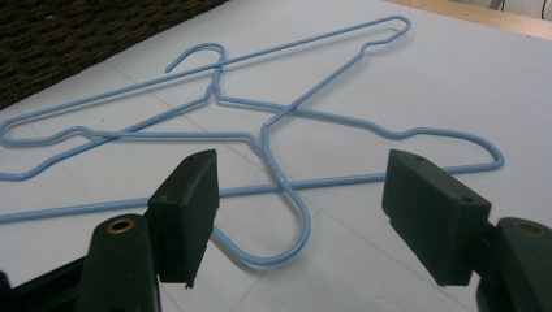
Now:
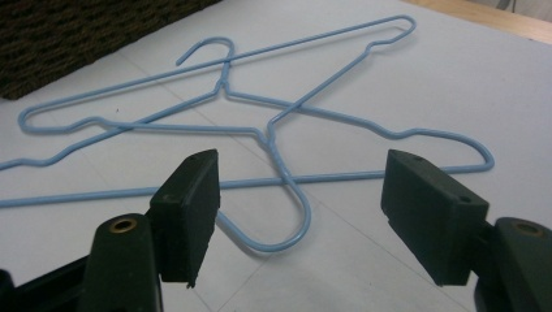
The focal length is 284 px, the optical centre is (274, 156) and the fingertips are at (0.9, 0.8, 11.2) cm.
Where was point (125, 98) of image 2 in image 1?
[111, 107]
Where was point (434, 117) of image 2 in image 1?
[436, 116]
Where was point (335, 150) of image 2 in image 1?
[333, 153]
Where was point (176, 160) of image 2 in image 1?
[166, 168]
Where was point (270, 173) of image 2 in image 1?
[265, 179]
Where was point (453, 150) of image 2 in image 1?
[459, 148]
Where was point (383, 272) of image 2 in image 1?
[392, 283]
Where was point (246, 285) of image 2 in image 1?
[241, 304]
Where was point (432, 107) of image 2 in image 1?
[434, 105]
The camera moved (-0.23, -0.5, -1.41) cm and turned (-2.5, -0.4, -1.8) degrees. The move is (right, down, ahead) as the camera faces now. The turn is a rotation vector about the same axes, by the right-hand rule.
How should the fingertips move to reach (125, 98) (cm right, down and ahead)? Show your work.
In image 1: (111, 107)
Lens distortion: small
Without the rotation = (111, 107) rotated by (2.5, 0.4, 1.8) degrees = (114, 89)
Parallax in x = 114 - 125 = -11 px
Pixels from centre = 114 - 274 = -160 px
Depth = (focal length * move right - pixels from centre * move ahead) / parallax = (284 * (-0.23) - (-160) * (-1.41)) / (-11) = (-65.32 - 225.6) / (-11) = -290.92 / (-11) = 26.4 cm
Right of the camera ≈ -14.0 cm
Down from the camera ≈ -5.5 cm
From the fingertips = (right, down, depth) - fingertips = (-14.0, -5.5, 26.4) - (0.9, 0.8, 11.2) = (-14.9, -6.3, 15.2) cm
Is that point where the fingertips would close? no
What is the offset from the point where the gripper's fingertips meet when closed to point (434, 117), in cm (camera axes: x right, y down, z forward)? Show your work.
In image 1: (436, 116)
Lens distortion: small
Without the rotation = (436, 116) rotated by (2.5, 0.4, 1.8) degrees = (441, 108)
Parallax in y = 108 - 117 = -9 px, too small to triangulate
Depth by eye ≈ 23.3 cm
Right of the camera = (x - centre x) * depth / focal length = (434 - 274) * 23.3 / 284 = 13.1 cm
Down from the camera = (y - centre y) * depth / focal length = (117 - 156) * 23.3 / 284 = -3.2 cm
From the fingertips = (right, down, depth) - fingertips = (13.1, -3.2, 23.3) - (0.9, 0.8, 11.2) = (12.2, -4.0, 12.1) cm
Is that point where the fingertips would close? no
